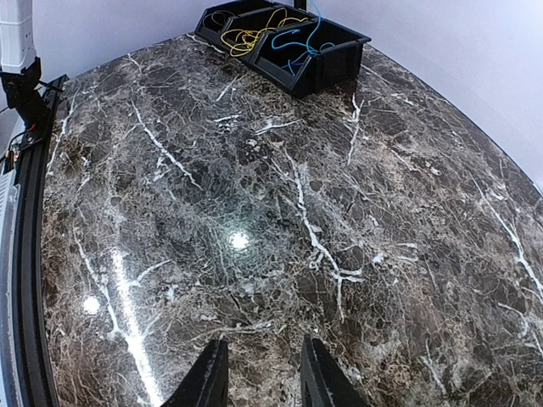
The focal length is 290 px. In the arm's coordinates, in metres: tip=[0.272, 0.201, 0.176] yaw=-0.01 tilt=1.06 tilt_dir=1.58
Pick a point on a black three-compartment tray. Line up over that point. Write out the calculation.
Black three-compartment tray: at (333, 64)
Going straight down, the gripper lands at: (269, 372)
Offset right in the picture ≈ 0.106 m
Offset up in the picture ≈ 0.416 m
Picture right, in the arm's axes = (cos(yaw), sin(yaw)) = (cos(-0.01), sin(-0.01)) = (1.000, -0.010)
Picture up, in the arm's axes = (-sin(yaw), cos(yaw)) = (0.010, 1.000)
Move = offset right × picture right + offset up × picture up = 0.106 × (1.000, -0.010) + 0.416 × (0.010, 1.000) = (0.110, 0.415) m
Goal = tip + move = (0.272, 0.201) + (0.110, 0.415) = (0.382, 0.616) m
Distance to move = √(0.110² + 0.415²) = 0.429 m
Lined up already (within 0.02 m)? 0.429 ≥ 0.02, so no
